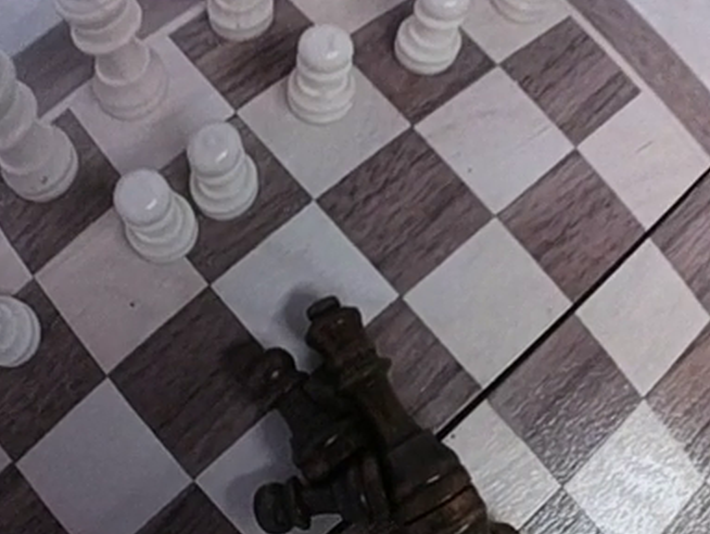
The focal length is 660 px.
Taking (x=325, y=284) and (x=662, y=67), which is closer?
(x=325, y=284)

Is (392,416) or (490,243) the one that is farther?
(490,243)

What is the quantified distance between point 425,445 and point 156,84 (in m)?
0.102

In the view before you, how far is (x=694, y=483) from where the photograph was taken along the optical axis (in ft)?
0.476

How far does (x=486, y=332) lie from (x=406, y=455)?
0.038 m

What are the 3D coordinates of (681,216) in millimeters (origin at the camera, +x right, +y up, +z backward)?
(87, 15, -161)

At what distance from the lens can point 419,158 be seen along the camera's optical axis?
0.156 metres

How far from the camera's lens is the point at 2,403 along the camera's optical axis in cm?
13.3

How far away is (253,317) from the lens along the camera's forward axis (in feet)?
0.470

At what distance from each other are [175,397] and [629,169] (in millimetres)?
126

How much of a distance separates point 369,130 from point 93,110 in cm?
6.8

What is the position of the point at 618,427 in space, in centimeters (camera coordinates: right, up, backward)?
(6.3, -3.8, -14.6)

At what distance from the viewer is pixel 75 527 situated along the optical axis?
0.128m

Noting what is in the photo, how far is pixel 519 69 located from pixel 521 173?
0.030 meters

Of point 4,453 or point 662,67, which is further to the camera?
point 662,67

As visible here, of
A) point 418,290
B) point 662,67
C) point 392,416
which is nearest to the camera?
point 392,416

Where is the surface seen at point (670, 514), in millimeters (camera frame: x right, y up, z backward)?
(79, -61, -142)

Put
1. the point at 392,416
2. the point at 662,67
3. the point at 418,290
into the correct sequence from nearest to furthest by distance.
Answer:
the point at 392,416
the point at 418,290
the point at 662,67

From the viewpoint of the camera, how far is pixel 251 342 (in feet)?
0.466

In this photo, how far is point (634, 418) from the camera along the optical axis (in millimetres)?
147

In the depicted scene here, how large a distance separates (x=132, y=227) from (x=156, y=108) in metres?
0.041

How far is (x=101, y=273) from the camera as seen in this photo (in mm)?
142

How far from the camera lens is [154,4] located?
16.0cm
